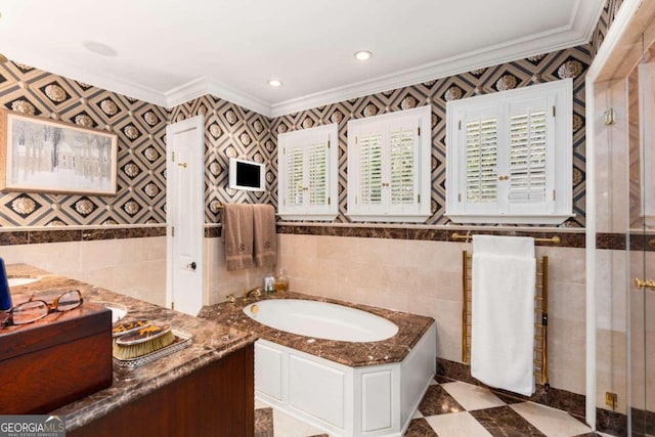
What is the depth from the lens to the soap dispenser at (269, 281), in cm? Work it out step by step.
Edges: (269, 273), (269, 293)
True size across the view ≈ 21.4 cm
Size in the image = 293 − 273 = 20 px
Focal length ≈ 320 px
Distance = focal length × true size / size in the image = 320 × 21.4 / 20 = 342.4 cm
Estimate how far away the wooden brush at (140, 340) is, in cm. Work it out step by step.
Edges: (112, 353), (172, 331)
True size across the view ≈ 19.1 cm
Size in the image = √((172 − 112)² + (353 − 331)²) = 64 px
Distance = focal length × true size / size in the image = 320 × 19.1 / 64 = 95.5 cm
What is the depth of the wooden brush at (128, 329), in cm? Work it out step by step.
Edges: (112, 336), (148, 320)
True size across the view ≈ 13.1 cm
Size in the image = √((148 − 112)² + (336 − 320)²) = 39 px
Distance = focal length × true size / size in the image = 320 × 13.1 / 39 = 107.5 cm
